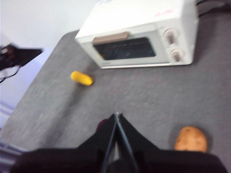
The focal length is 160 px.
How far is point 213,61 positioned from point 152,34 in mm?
217

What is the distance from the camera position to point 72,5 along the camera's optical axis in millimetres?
951

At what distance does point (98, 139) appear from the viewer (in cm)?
8.7

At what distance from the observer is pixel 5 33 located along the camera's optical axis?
139.2 cm

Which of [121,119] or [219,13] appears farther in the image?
[219,13]

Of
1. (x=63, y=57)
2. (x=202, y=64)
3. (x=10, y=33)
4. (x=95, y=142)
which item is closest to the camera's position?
(x=95, y=142)

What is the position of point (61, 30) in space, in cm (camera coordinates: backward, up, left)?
(-116.4, 39.7, 40.8)

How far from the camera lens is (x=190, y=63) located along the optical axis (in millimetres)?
538

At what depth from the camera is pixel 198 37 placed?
0.585 metres

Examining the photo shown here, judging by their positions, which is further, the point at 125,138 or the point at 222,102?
the point at 222,102

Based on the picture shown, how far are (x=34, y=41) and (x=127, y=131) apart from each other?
1529 mm

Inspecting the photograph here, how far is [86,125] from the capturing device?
59.6cm

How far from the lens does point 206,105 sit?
441 millimetres

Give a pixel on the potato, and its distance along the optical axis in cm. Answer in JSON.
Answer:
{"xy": [191, 139], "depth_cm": 36.3}

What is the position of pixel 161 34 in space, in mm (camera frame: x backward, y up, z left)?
(-439, 140, -116)

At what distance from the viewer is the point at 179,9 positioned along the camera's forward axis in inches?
15.53

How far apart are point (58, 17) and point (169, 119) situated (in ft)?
3.168

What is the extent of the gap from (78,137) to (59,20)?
2.739ft
